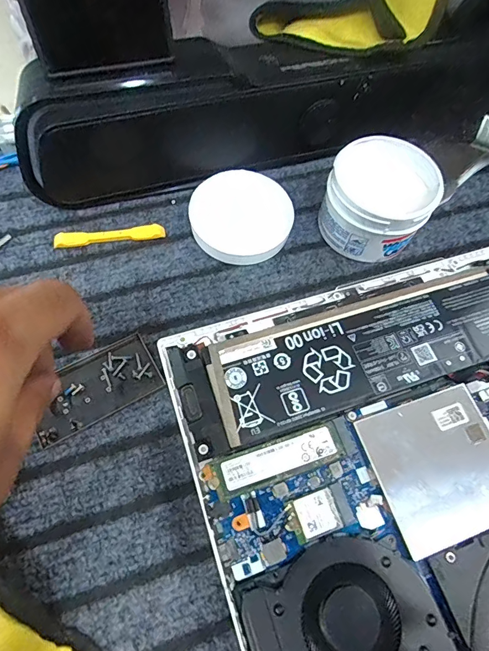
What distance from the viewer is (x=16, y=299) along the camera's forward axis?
136 millimetres

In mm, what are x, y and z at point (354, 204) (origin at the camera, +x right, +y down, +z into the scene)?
(73, -80, 268)

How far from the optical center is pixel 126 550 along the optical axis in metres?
0.222

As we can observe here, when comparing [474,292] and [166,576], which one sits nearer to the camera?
[166,576]

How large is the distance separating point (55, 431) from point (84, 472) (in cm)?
3.1

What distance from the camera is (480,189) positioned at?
1.154ft

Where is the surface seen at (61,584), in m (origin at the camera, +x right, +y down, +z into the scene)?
(-0.097, 0.138, 0.214)

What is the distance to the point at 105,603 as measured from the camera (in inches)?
8.35

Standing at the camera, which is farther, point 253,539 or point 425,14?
point 425,14

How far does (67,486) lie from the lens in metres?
0.234

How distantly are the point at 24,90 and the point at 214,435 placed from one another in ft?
0.827

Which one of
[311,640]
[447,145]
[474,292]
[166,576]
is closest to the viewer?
[311,640]

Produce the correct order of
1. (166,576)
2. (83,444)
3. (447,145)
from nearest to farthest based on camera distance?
1. (166,576)
2. (83,444)
3. (447,145)

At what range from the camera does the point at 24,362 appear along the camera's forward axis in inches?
4.85

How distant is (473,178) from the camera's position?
1.165ft

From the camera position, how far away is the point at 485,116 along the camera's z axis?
0.319m

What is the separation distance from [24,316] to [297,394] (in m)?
0.158

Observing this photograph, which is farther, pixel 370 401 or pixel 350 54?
pixel 350 54

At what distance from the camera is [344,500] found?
0.729ft

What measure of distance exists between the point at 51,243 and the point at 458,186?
1.085 ft

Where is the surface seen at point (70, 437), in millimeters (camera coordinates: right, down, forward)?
(-105, 68, 244)

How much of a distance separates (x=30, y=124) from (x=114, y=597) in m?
0.284
